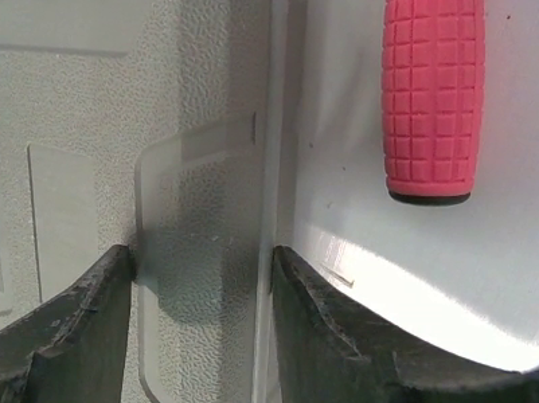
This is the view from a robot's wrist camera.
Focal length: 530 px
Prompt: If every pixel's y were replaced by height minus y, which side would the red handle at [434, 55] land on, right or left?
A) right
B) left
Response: A

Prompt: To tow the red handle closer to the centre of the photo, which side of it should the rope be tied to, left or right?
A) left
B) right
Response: A

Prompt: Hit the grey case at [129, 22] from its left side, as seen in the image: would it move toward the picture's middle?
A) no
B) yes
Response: B

